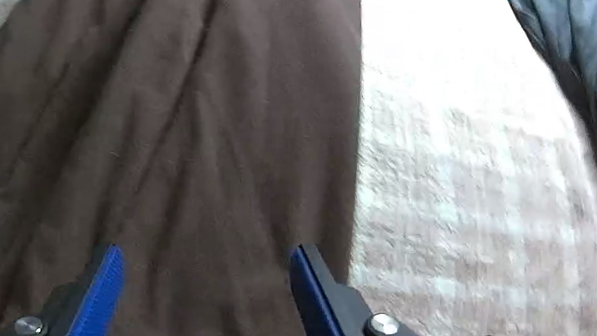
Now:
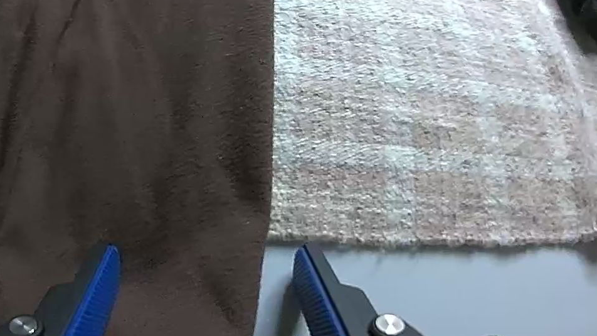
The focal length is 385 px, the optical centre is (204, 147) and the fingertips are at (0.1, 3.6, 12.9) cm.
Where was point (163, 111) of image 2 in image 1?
[259, 229]
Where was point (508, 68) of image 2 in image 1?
[541, 205]
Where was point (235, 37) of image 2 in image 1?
[324, 160]
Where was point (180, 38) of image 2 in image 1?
[275, 157]
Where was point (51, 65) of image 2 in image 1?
[155, 165]
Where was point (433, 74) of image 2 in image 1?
[479, 212]
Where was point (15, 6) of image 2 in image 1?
[116, 91]
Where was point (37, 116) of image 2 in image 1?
[141, 218]
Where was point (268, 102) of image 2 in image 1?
[349, 227]
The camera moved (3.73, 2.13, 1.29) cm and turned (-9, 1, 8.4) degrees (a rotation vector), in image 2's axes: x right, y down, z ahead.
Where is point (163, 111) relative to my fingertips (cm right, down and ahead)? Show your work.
In image 1: (259, 229)
Lens distortion: small
Corrected for the turn = (259, 229) rotated by (9, -1, -8.4) degrees = (258, 159)
Shift in x = 258 - 163 = 95 px
Pixels from centre = 258 - 204 = 54 px
Depth = (focal length · move right - pixels from centre · move ahead) / shift = (385 · 3.73 - 54 · 1.29) / 95 = (1436.05 - 69.66) / 95 = 1366.39 / 95 = 14.4 cm
Right of the camera = (x - centre x) · depth / focal length = (163 - 204) · 14.4 / 385 = -1.5 cm
Down from the camera = (y - centre y) · depth / focal length = (111 - 147) · 14.4 / 385 = -1.3 cm
From the fingertips = (right, down, depth) - fingertips = (-1.5, -1.3, 14.4) - (0.1, 3.6, 12.9) = (-1.6, -4.9, 1.5) cm
Would closing now pinch that exact spot? no
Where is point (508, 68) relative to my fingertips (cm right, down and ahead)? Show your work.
In image 1: (541, 205)
Lens distortion: too large to triangulate
Depth by eye ≈ 15.5 cm
Right of the camera ≈ 16.4 cm
Down from the camera ≈ -4.2 cm
From the fingertips = (right, down, depth) - fingertips = (16.4, -4.2, 15.5) - (0.1, 3.6, 12.9) = (16.3, -7.8, 2.6) cm
Would closing now pinch that exact spot? no
